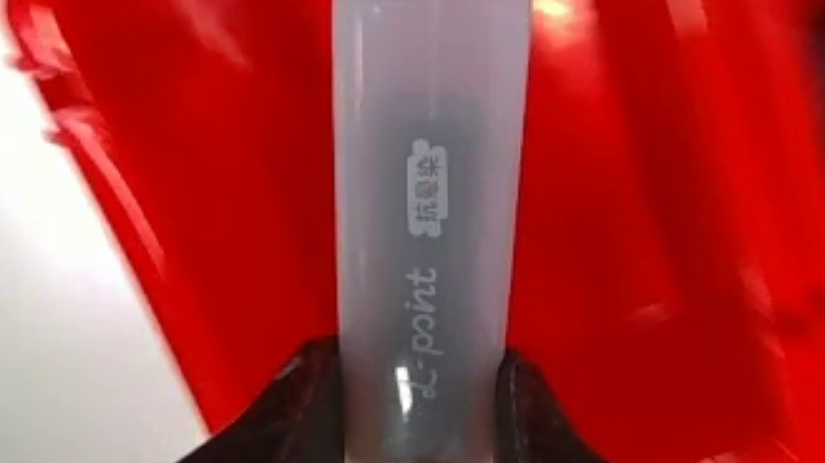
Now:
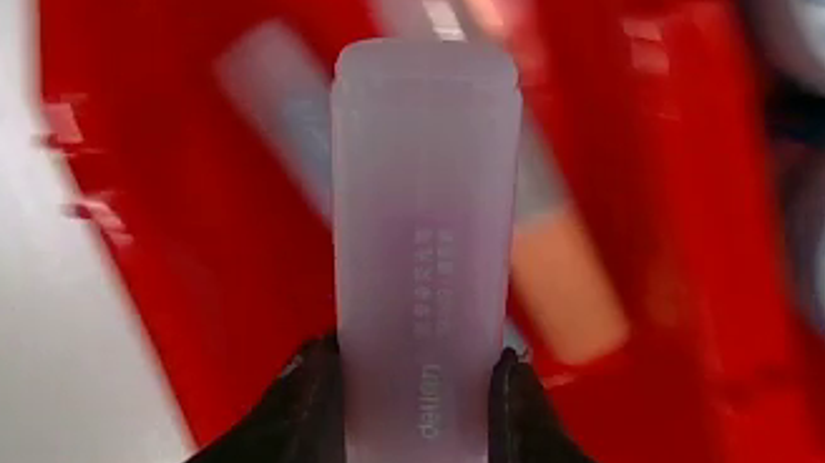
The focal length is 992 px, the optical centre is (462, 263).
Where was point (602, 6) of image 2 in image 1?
out of view
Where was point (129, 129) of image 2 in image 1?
[108, 47]
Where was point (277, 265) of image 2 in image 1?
[298, 209]
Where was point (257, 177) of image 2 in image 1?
[272, 115]
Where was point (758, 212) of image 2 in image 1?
[805, 115]
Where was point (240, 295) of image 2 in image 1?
[247, 235]
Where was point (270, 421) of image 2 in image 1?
on the gripper
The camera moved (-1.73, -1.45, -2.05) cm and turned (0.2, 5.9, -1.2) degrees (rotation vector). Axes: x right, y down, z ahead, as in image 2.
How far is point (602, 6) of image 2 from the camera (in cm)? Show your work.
In image 1: out of view, so can't triangulate
Estimated depth ≈ 20.8 cm
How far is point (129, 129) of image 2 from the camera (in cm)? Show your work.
In image 1: (108, 47)
Lens distortion: small
Corrected for the turn = (108, 47) rotated by (-0.2, -5.9, 1.2) degrees = (-7, 33)
Shift in x = -7 - 129 = -136 px
Pixels from centre = -7 - 462 = -469 px
Depth = (focal length × move right - pixels from centre × move ahead) / shift = (992 × (-1.73) - (-469) × (-2.05)) / (-136) = (-1716.16 - 961.45) / (-136) = -2677.61 / (-136) = 19.7 cm
